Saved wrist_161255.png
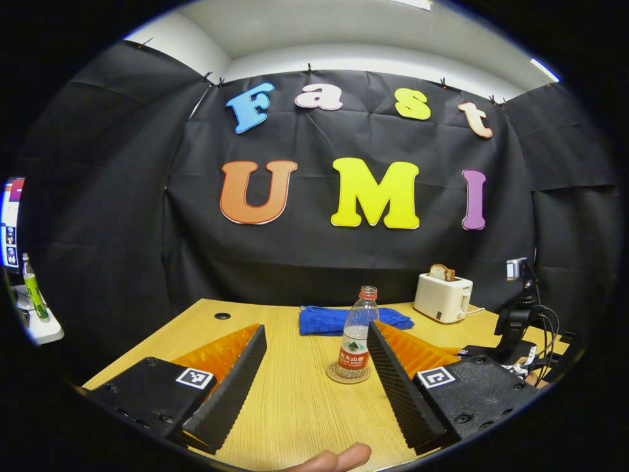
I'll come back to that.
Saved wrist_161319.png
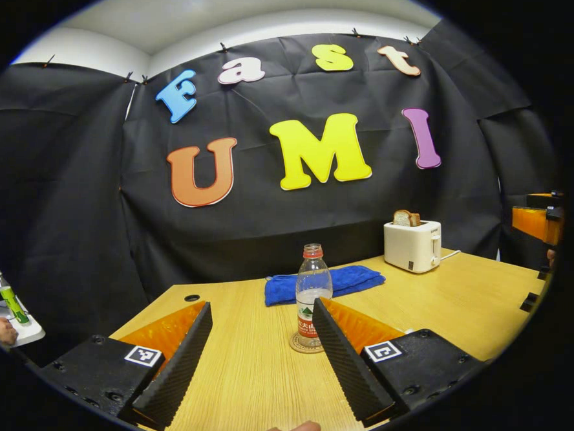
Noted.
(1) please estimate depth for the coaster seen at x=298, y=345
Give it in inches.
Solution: 11.8
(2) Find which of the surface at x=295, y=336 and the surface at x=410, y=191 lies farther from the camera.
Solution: surface at x=410, y=191
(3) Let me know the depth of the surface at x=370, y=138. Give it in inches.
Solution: 28.3
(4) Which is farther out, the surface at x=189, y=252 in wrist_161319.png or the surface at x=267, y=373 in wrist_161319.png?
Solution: surface at x=189, y=252 in wrist_161319.png
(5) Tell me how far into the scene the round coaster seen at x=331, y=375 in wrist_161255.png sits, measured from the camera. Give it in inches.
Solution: 12.3
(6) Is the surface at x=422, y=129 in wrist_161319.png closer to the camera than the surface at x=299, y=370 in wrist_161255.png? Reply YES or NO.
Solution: NO
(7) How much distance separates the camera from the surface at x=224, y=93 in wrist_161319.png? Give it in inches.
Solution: 29.0
